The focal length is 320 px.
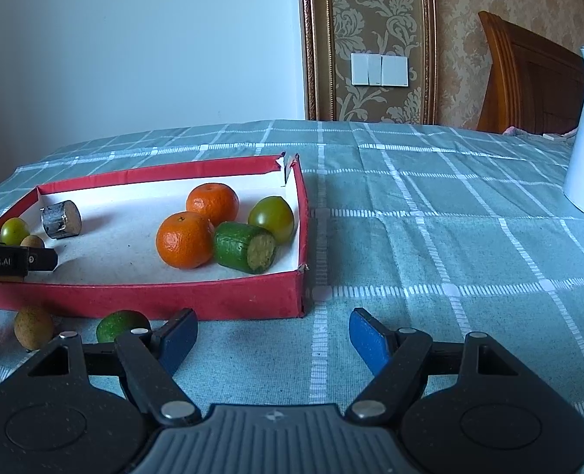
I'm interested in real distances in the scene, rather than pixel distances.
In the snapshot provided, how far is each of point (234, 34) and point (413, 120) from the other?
551 millimetres

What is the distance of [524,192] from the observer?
1.056ft

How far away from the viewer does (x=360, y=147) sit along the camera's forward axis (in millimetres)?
447

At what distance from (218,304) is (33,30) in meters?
1.005

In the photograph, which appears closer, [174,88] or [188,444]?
[188,444]

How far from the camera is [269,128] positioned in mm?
549

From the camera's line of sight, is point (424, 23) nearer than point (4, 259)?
No

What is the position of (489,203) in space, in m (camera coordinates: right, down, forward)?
(0.209, -0.035, 0.297)

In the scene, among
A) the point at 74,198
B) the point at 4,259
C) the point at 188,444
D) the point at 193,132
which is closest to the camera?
the point at 188,444

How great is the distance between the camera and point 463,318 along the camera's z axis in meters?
0.172

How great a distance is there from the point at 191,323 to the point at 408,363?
82 millimetres

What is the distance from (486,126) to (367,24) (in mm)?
529

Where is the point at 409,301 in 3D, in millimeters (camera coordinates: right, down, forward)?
(73, 39, 188)

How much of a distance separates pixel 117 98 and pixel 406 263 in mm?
847

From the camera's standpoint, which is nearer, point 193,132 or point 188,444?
point 188,444

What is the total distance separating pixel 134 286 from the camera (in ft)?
0.524

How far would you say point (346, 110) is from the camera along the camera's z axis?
805 millimetres

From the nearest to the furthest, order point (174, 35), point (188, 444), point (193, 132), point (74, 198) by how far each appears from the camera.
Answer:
point (188, 444)
point (74, 198)
point (193, 132)
point (174, 35)

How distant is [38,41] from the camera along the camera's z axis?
576 mm

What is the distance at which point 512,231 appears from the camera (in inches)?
9.86

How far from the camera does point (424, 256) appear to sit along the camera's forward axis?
8.91 inches

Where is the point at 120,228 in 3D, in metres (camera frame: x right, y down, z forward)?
(-0.158, -0.008, 0.270)

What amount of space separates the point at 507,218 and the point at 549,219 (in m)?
0.063
